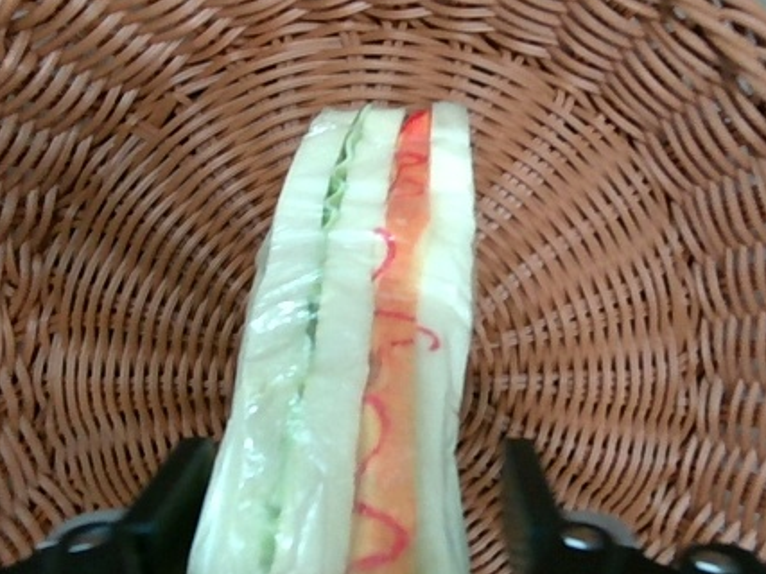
Operator: How close are the fingertips to the sandwich at (374, 339), distance-wise? No need to be exact.
Robot: 4 cm
Operator: What is the remaining forward travel for the fingers to reach the basket at (51, 162)? No need to be exact.
Robot: 6 cm
Operator: Find the left/right offset of the basket at (51, 162) relative to the tips of the gripper. No need to be exact.
Robot: 10 cm left
